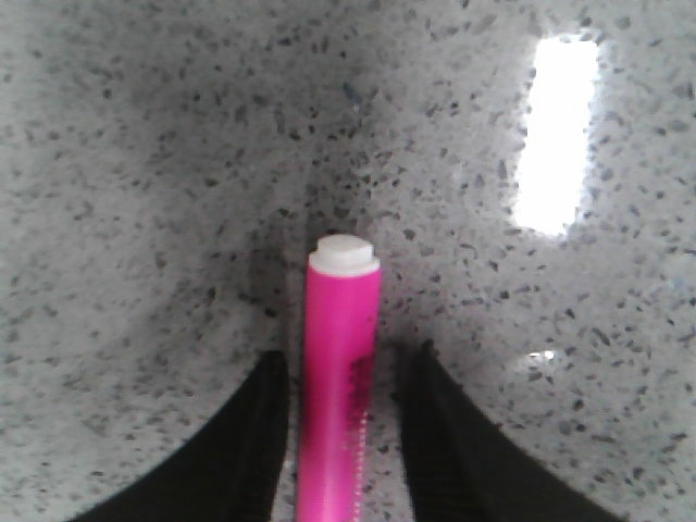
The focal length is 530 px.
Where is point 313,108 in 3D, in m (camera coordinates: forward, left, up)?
(0.115, 0.007, 0.028)

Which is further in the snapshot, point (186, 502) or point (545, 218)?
point (545, 218)

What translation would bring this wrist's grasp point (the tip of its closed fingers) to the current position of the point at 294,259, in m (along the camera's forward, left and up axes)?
(0.007, 0.012, 0.028)

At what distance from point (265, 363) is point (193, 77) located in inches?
2.47

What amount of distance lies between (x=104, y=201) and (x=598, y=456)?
12.9 centimetres

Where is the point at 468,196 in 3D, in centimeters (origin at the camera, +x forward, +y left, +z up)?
(11.6, -2.6, 0.9)

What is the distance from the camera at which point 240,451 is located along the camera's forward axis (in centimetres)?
7.5

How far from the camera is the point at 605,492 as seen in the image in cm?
12.7

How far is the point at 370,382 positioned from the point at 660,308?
6.4 centimetres

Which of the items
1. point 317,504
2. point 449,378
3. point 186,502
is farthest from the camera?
point 317,504

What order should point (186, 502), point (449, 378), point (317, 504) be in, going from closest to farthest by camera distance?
point (186, 502)
point (449, 378)
point (317, 504)

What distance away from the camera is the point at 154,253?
0.421 ft

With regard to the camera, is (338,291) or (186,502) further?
(338,291)

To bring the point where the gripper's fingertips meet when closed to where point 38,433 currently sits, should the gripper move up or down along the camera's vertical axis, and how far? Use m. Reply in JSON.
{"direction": "down", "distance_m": 0.019}

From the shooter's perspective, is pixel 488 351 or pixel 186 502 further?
pixel 488 351

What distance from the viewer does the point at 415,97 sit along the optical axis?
0.368 ft

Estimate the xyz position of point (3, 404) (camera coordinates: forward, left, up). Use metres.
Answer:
(0.144, 0.092, -0.044)

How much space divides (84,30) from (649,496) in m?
0.166

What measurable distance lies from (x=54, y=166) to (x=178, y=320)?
0.046 metres

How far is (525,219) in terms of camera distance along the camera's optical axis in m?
0.113

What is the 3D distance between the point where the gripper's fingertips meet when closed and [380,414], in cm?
1.8

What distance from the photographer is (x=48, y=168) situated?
126 millimetres

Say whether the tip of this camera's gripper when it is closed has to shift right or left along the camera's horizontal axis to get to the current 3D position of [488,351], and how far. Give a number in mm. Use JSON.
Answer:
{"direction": "right", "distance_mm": 32}

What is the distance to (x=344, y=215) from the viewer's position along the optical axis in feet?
0.390

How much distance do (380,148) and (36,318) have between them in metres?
0.097

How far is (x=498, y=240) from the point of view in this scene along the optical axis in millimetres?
117

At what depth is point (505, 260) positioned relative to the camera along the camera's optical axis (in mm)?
118
